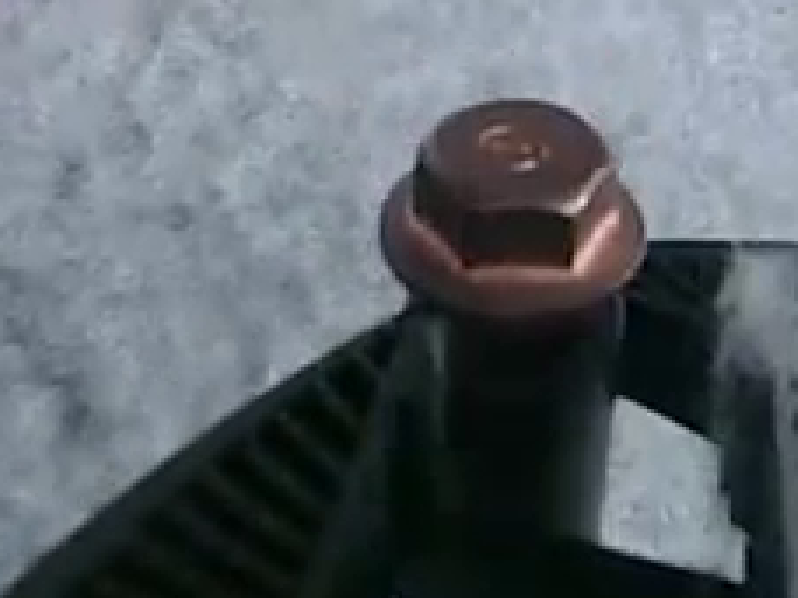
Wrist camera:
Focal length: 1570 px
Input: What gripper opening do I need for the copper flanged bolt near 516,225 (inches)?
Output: About 0.8in across.
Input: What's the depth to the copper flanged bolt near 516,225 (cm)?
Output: It's about 12.0cm away.
